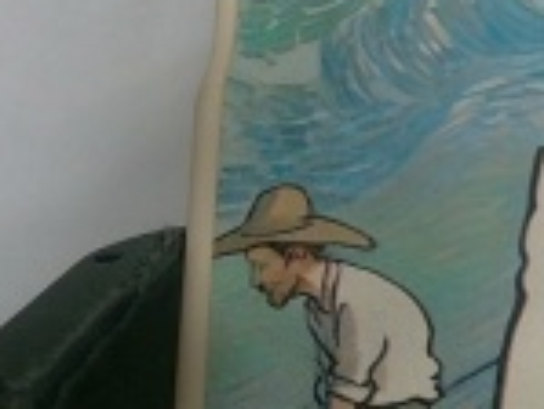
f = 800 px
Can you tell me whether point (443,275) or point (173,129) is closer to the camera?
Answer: Point (443,275).
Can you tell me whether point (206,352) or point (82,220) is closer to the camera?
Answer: Point (206,352).
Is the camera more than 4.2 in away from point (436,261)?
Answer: No.
